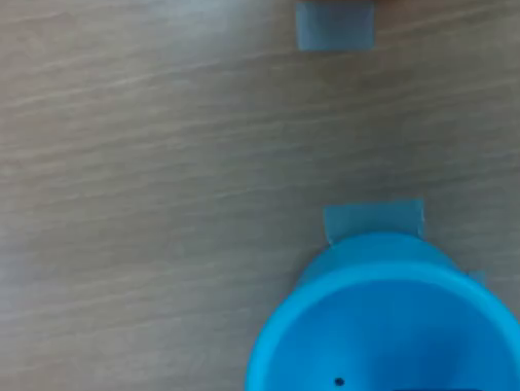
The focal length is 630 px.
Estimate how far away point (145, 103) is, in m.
0.27
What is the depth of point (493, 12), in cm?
25.4
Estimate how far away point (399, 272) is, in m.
0.20
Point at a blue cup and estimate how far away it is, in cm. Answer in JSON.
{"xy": [382, 317], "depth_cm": 27.9}
